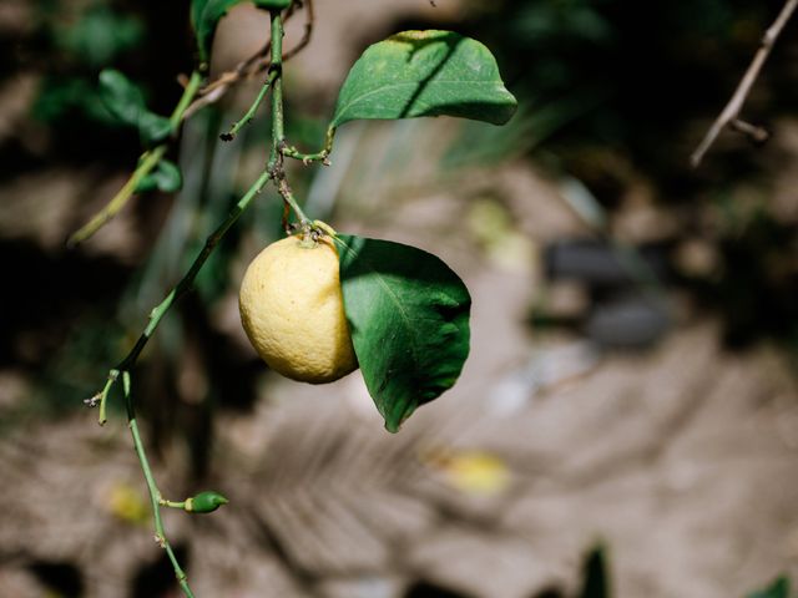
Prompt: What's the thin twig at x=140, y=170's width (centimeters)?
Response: 0.5 cm

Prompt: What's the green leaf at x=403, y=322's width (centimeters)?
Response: 5.4 cm

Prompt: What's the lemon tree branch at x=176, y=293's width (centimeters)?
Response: 0.5 cm

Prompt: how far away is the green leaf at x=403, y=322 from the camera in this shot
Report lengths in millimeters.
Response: That's 502 mm.

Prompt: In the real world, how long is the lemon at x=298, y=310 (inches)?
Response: I'd say 2.7 in.

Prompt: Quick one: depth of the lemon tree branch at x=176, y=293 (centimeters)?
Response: The lemon tree branch at x=176, y=293 sits about 48.5 cm away.

